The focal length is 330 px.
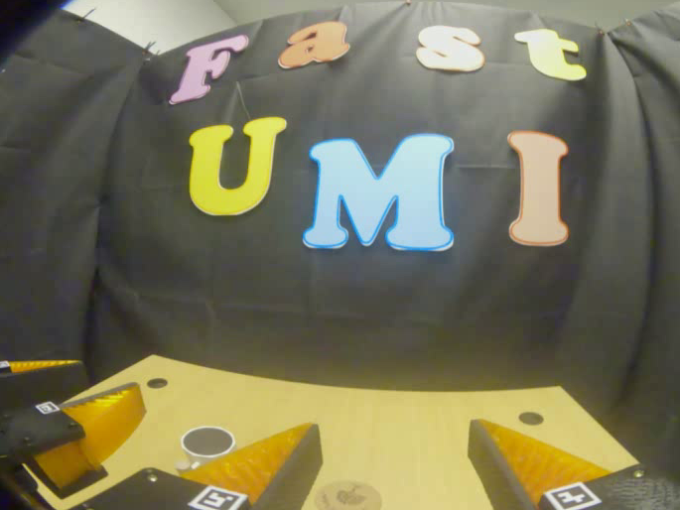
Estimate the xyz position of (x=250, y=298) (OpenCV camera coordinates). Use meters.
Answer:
(-0.238, 0.124, 0.810)

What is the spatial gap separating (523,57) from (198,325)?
1.305 meters

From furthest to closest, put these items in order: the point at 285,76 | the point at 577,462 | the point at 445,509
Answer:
the point at 285,76, the point at 445,509, the point at 577,462

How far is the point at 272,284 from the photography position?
2.612 feet

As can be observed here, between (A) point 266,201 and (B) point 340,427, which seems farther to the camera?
(A) point 266,201

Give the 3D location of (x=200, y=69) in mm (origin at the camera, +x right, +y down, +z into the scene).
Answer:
(-548, -767, 894)

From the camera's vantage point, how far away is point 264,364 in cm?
80.2

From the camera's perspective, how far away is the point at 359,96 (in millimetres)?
751

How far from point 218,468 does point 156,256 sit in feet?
3.099

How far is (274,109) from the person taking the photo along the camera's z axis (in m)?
0.809

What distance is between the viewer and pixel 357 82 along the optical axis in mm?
755

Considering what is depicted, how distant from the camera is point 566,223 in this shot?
1.951 feet

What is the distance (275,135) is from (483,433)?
865mm

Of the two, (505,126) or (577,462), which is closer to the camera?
(577,462)

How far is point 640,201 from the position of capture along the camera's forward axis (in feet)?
1.714

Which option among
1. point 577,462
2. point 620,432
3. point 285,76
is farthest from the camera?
point 285,76

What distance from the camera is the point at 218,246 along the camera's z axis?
83.1cm

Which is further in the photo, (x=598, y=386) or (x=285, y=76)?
(x=285, y=76)

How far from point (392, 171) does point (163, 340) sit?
868mm

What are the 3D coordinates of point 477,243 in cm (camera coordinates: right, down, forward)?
(29.8, -3.2, 64.6)

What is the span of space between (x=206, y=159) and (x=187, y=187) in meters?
0.107

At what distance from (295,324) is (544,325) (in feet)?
1.994

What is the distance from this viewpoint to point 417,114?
27.96 inches
